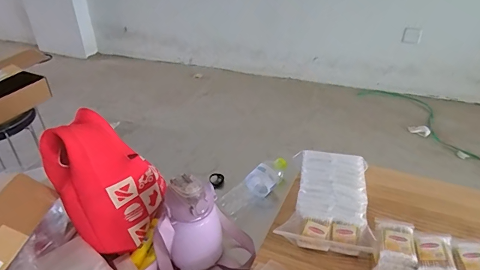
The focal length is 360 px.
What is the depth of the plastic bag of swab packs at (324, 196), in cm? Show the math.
Endpoints: (324, 151), (324, 251)
True size ~ 19.7 cm
Size in pixels = 251 - 151 = 100 px
Distance = focal length * true size / size in pixels = 360 * 19.7 / 100 = 70.9 cm
